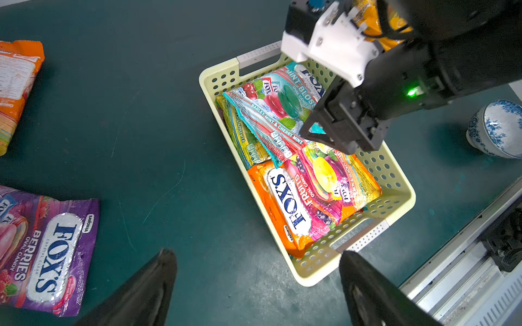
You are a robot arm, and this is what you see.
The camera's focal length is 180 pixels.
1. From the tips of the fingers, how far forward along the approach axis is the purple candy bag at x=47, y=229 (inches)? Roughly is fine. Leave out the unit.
4
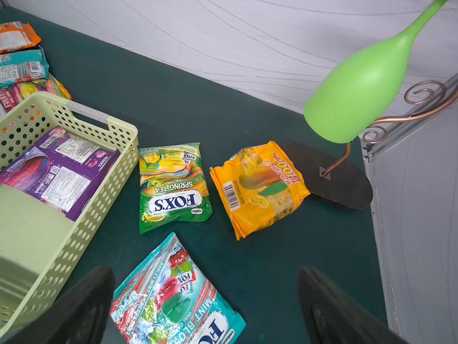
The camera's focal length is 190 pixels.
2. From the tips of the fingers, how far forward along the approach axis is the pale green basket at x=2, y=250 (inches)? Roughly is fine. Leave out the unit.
6
